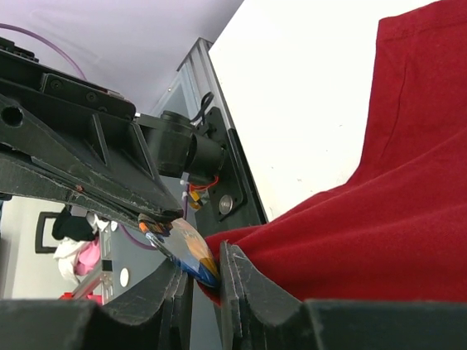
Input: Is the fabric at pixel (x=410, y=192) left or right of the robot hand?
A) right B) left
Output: A
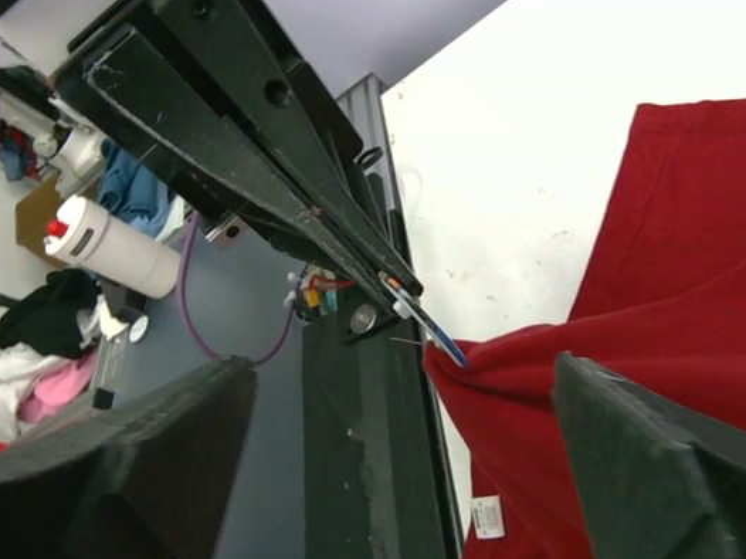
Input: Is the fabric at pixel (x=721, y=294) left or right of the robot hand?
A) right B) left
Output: A
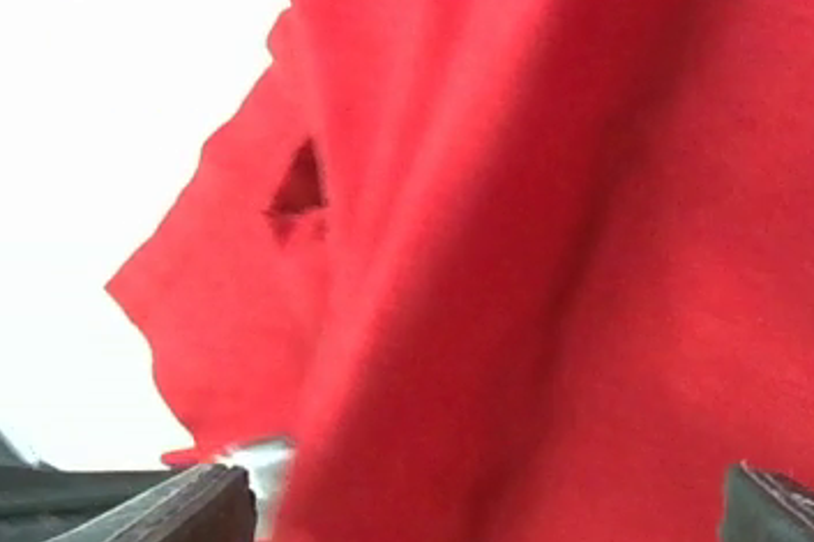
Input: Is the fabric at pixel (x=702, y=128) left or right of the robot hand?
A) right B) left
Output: A
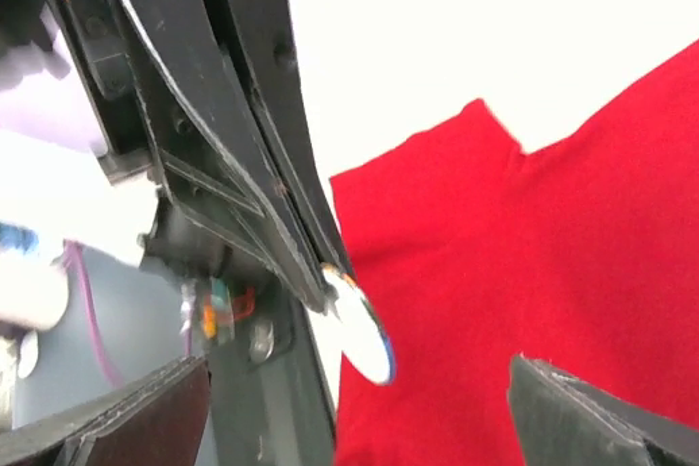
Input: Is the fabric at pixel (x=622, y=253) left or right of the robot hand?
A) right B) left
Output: A
